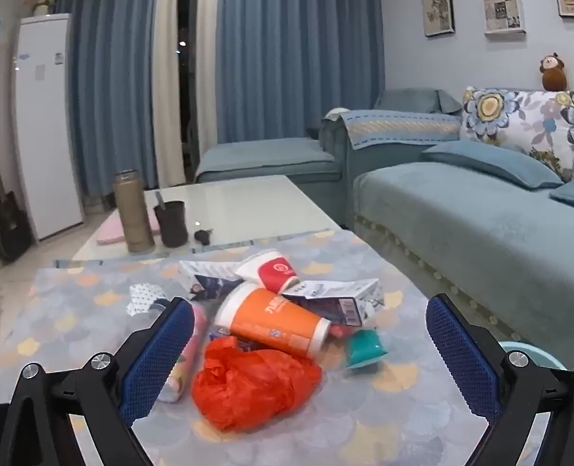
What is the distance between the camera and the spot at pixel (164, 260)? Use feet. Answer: Approx. 1.9 ft.
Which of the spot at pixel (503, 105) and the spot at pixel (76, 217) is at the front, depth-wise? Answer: The spot at pixel (503, 105).
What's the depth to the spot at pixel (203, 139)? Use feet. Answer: Approx. 7.3 ft.
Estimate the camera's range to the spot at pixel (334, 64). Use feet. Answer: Approx. 7.2 ft.
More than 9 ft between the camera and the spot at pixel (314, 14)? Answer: No.
